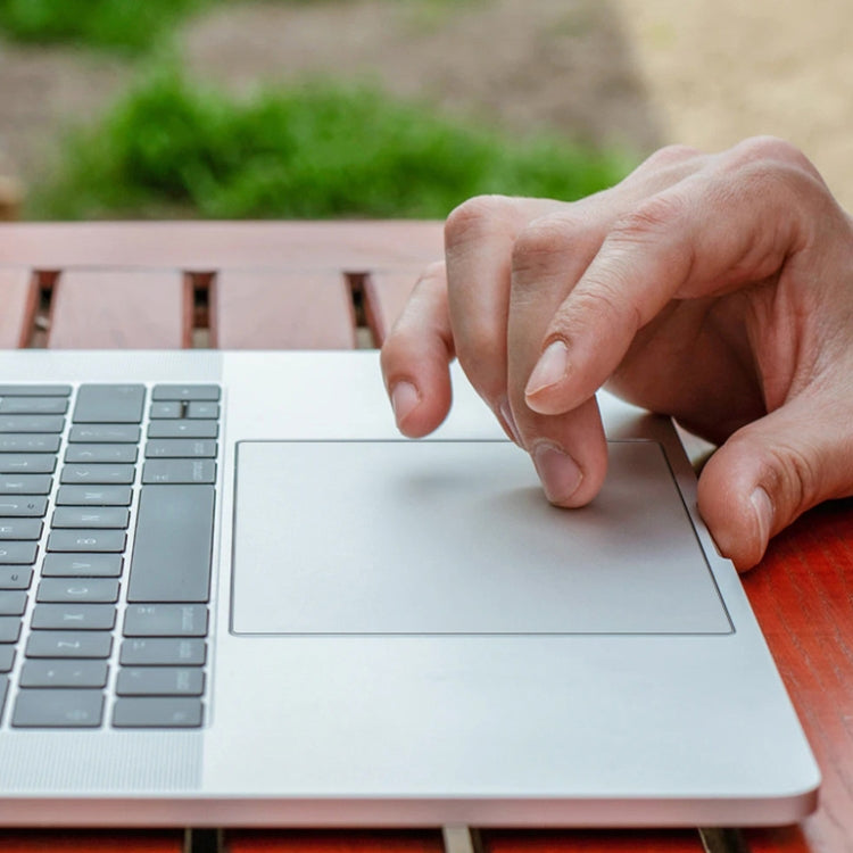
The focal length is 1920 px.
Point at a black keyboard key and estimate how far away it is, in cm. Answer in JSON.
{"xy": [173, 545], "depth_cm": 42.9}
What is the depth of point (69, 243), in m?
0.62
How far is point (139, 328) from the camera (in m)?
0.56
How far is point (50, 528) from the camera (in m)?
0.43
